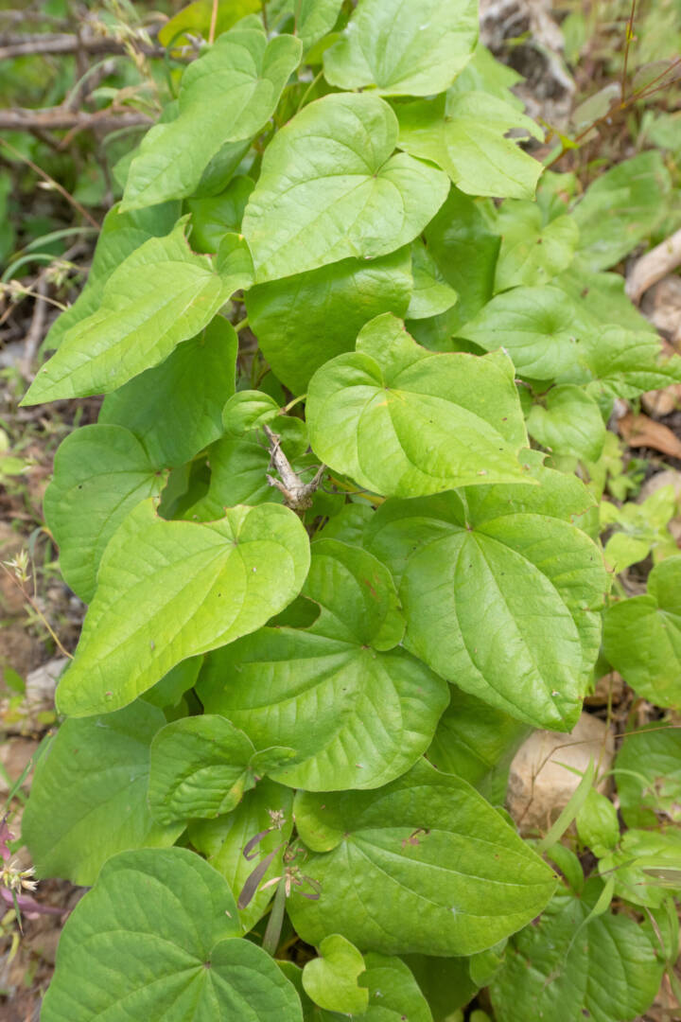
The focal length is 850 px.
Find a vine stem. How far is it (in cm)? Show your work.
Pixel: (275, 920)
Edges: (269, 954), (285, 873)
Apparent size = √((285 − 269)² + (954 − 873)²) = 83 px
Physical size ≈ 2.9 cm
Depth = focal length × physical size / apparent size = 850 × 2.9 / 83 = 29.7 cm
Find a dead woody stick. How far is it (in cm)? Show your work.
Pixel: (290, 477)
Edges: (262, 427), (308, 507)
Apparent size = √((308 − 262)² + (507 − 427)²) = 92 px
Physical size ≈ 3.5 cm
Depth = focal length × physical size / apparent size = 850 × 3.5 / 92 = 32.3 cm
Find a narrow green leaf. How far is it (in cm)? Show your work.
Pixel: (180, 597)
Edges: (57, 693), (294, 515)
Apparent size = √((294 − 57)² + (693 − 515)²) = 296 px
Physical size ≈ 10.3 cm
Depth = focal length × physical size / apparent size = 850 × 10.3 / 296 = 29.6 cm
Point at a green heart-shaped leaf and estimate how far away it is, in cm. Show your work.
Pixel: (501, 591)
Edges: (438, 498), (579, 711)
Apparent size = √((579 − 438)² + (711 − 498)²) = 255 px
Physical size ≈ 9.1 cm
Depth = focal length × physical size / apparent size = 850 × 9.1 / 255 = 30.3 cm
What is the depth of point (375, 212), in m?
0.327
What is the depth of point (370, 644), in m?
0.317
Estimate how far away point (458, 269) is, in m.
0.390
